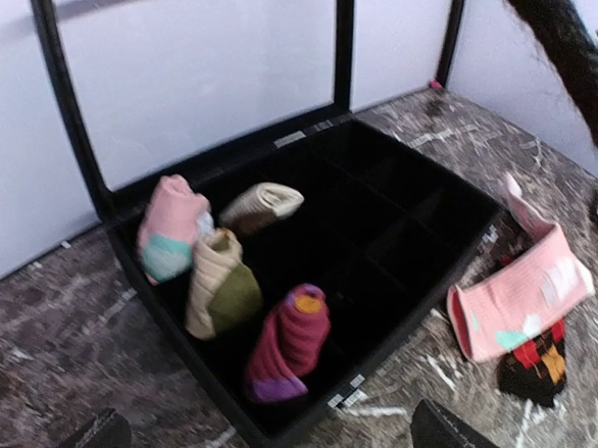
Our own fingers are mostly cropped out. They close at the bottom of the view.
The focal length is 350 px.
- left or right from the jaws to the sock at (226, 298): left
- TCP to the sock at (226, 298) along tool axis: 16.4 centimeters
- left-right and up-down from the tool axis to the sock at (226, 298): left 3.2 centimeters and down 5.9 centimeters
